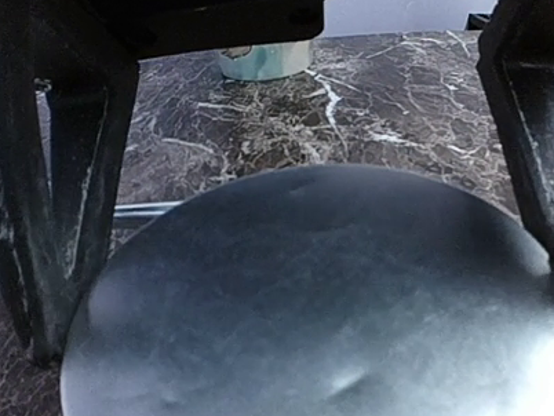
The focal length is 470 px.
Q: Are the camera and the spot at (x=287, y=302) separated by more than 7 in?
A: Nope.
Q: Depth reading at the spot at (x=509, y=145)?
A: Roughly 3.5 in.
Q: Give me the depth of the spot at (x=258, y=368).
A: Roughly 2.4 in.
Q: Camera-to-spot at (x=254, y=248) range?
A: Roughly 3.1 in.
Q: how far between the spot at (x=0, y=317) and the spot at (x=287, y=302)
A: Roughly 5.9 in.
Q: If I'm looking through this camera, how far away is the spot at (x=225, y=331)?
A: Roughly 2.6 in.
Q: Let me check the distance from the spot at (x=225, y=331) to the spot at (x=509, y=145).
A: Roughly 2.6 in.
Q: Find the depth of the spot at (x=257, y=234).
A: Roughly 3.2 in.
